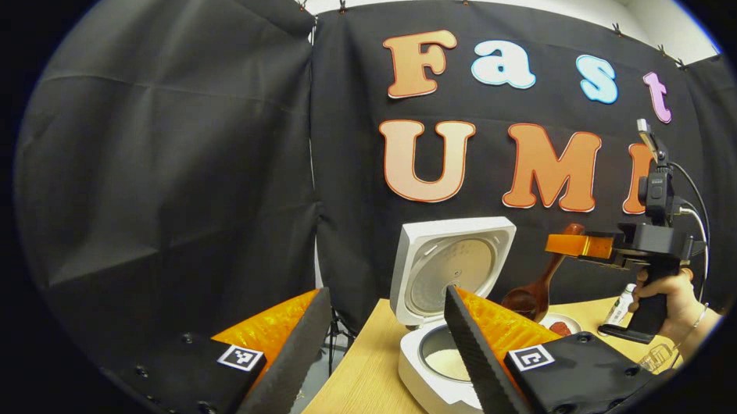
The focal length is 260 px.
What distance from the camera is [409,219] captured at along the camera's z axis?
853 millimetres

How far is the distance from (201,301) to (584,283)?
1.229m

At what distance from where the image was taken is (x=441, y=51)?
0.708m

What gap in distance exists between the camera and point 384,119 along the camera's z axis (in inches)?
32.67

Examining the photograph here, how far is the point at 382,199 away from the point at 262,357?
0.832 meters

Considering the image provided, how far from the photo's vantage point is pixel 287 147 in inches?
31.87

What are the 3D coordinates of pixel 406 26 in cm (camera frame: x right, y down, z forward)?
(13.3, -81.1, 73.5)

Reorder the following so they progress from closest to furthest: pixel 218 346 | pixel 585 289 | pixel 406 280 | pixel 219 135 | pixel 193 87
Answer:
pixel 218 346, pixel 406 280, pixel 193 87, pixel 219 135, pixel 585 289

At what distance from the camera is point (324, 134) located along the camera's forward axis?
0.912m

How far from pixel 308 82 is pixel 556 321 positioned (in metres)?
1.318

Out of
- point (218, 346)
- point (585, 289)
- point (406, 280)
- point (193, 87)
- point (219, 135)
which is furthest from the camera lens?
point (585, 289)

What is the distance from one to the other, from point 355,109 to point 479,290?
2.647ft

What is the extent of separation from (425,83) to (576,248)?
0.785 metres

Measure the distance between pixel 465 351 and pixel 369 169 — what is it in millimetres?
845

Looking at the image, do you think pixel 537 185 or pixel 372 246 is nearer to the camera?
pixel 537 185

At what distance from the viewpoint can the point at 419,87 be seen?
763mm

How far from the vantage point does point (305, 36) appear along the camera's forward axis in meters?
0.841

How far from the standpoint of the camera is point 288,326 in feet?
0.351

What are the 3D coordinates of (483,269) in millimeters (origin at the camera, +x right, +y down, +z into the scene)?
(205, 134, 406)

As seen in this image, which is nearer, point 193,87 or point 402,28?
point 193,87

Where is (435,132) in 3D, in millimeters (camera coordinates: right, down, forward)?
(221, -279, 769)

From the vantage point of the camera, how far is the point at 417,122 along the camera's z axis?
78.5 centimetres

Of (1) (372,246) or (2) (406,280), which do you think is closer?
(2) (406,280)
